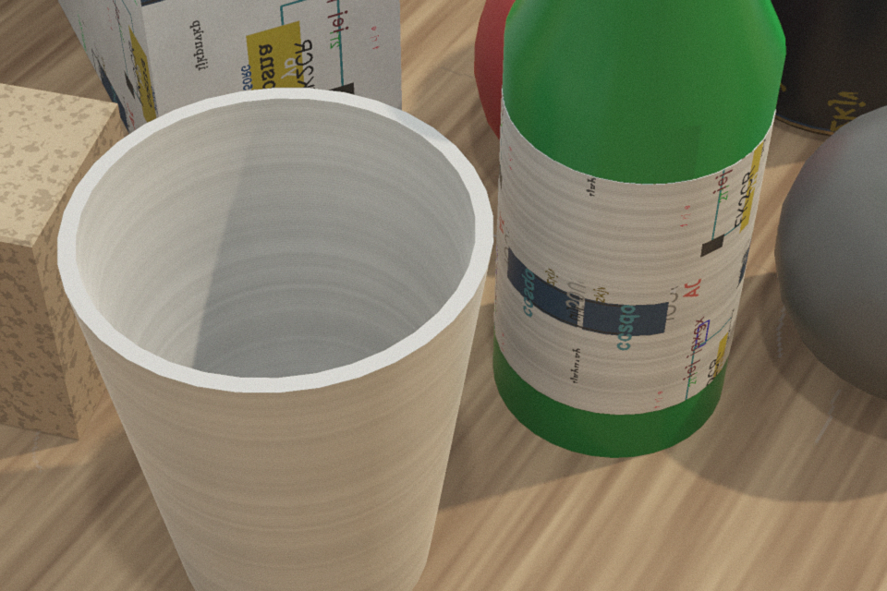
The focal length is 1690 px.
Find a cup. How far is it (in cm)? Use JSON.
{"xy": [282, 290], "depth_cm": 33.9}
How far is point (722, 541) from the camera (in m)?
0.352
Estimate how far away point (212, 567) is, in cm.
31.8
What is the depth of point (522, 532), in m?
0.354
